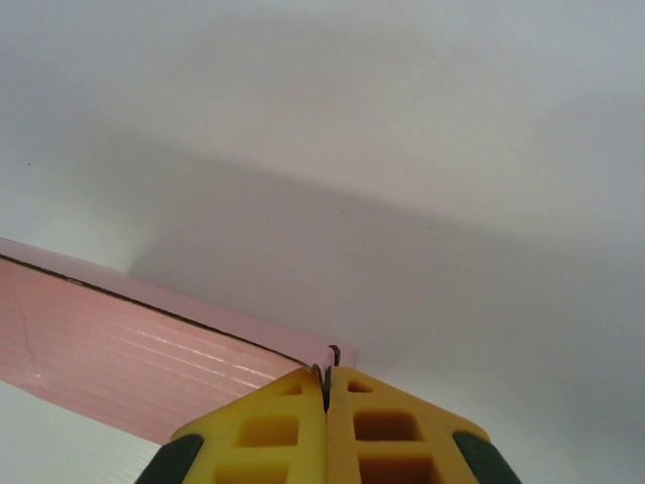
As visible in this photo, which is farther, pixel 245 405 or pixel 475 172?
pixel 475 172

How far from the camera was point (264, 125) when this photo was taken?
26.2 centimetres

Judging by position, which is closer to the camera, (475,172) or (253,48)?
(475,172)

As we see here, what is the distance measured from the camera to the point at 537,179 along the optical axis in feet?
0.724

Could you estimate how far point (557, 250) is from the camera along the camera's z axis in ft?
0.680

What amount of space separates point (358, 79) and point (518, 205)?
0.130 metres

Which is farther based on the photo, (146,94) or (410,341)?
(146,94)

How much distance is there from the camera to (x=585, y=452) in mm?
178

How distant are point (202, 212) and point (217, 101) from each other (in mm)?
84

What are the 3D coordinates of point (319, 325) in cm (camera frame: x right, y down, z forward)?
(-0.2, 4.6, 21.5)

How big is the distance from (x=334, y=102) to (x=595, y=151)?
0.157 m

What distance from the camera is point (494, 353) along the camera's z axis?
0.646 ft

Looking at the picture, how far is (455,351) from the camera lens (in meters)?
0.200

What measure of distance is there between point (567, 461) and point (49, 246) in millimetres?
321

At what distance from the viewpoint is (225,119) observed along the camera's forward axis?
269 mm

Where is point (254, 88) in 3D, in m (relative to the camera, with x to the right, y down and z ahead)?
(-0.049, -0.107, 0.274)

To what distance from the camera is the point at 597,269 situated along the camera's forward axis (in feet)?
0.660
